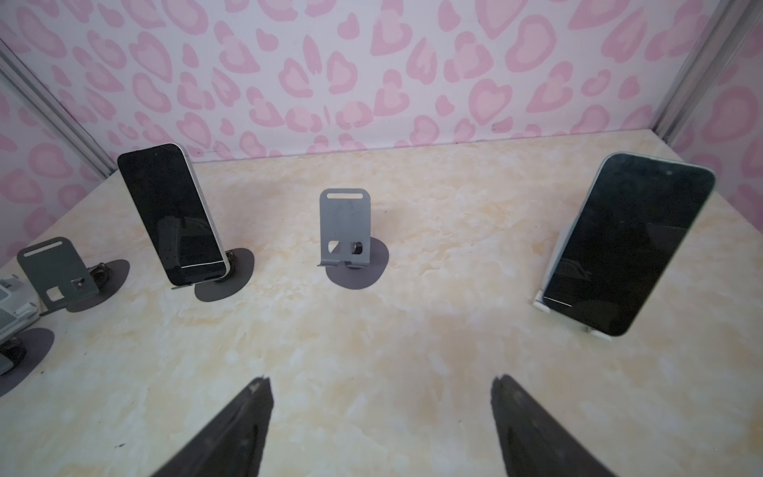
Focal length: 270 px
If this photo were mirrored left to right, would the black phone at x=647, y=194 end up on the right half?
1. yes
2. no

2

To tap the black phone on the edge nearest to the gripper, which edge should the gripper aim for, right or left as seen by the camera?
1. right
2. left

2

